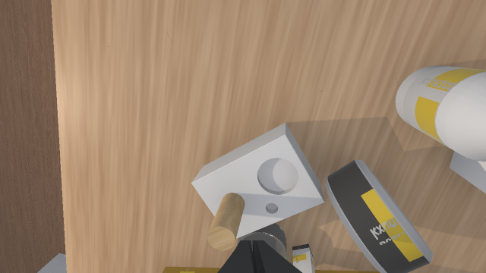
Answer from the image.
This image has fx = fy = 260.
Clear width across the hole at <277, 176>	1.3 inches
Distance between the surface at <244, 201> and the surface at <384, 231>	4.2 inches
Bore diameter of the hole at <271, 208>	0.4 inches
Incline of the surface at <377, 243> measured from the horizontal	15 deg
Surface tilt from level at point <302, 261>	90 deg
